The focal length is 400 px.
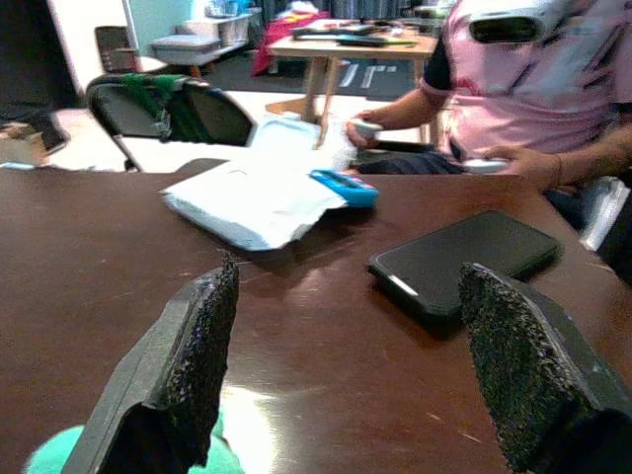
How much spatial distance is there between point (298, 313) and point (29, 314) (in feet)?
0.613

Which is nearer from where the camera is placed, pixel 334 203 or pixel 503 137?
pixel 334 203

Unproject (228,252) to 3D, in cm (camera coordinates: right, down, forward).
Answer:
(-7.3, 1.4, 33.7)

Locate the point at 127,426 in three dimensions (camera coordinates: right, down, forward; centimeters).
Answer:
(-2.9, 3.0, 6.2)

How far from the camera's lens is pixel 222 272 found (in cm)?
10.2

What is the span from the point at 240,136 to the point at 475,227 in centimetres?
63.2

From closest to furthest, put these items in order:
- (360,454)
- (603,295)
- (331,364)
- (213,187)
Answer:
(360,454), (331,364), (603,295), (213,187)

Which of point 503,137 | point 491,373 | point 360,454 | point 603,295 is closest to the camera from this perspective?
point 491,373

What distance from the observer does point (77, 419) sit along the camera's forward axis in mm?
209

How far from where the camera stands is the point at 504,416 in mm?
85

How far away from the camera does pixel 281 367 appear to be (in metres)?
0.237

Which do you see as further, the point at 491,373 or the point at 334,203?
the point at 334,203

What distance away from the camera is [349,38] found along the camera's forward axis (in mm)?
1201

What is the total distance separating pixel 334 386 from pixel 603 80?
733 millimetres

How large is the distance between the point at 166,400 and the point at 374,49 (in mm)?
1218

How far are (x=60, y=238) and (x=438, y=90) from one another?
834 millimetres

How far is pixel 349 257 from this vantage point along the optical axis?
327mm

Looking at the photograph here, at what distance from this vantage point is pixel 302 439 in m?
0.200

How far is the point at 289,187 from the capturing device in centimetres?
35.6

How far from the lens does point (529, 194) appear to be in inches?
16.03

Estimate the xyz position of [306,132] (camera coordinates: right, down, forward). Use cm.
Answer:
(-0.8, -9.5, 37.0)

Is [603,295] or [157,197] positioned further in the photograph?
[157,197]

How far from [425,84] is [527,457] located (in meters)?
0.971
